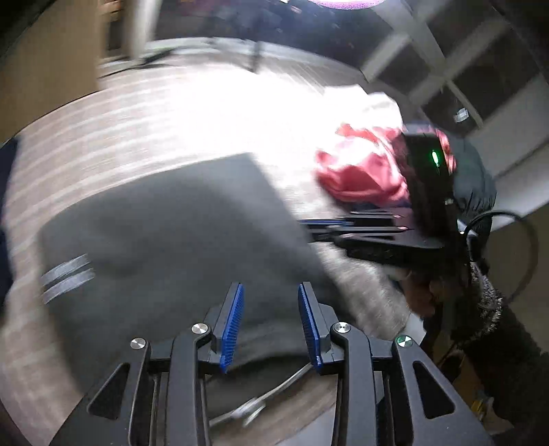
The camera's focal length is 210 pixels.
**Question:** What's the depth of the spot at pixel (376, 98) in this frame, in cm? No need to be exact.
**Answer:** 33 centimetres or so.

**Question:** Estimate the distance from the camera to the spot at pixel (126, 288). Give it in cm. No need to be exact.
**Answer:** 13 centimetres or so.

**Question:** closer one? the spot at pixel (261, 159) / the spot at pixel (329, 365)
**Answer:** The spot at pixel (329, 365) is nearer.

